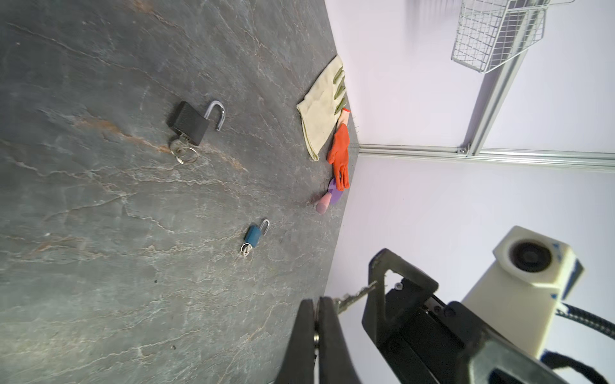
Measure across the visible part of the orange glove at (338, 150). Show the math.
Actual size ~ 18.3 cm
Edges: (338, 120), (338, 189)
Apparent size = 189 - 120 = 69 px
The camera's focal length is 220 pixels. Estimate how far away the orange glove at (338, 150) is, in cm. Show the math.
Depth = focal length * actual size / apparent size = 220 * 18.3 / 69 = 58.3 cm
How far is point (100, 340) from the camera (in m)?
0.181
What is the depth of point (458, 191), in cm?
73.9
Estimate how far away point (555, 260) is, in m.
0.142
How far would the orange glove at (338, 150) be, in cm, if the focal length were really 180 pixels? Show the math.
Depth = focal length * actual size / apparent size = 180 * 18.3 / 69 = 47.7 cm
